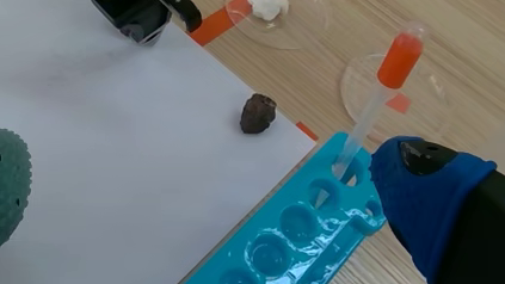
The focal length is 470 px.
Q: Planning a pinch grasp on the small dark stone seen at column 258, row 113: how wide is it in inches?
A: 0.9
Q: Range to the white sheet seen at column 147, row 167 in inches?
A: 12.0
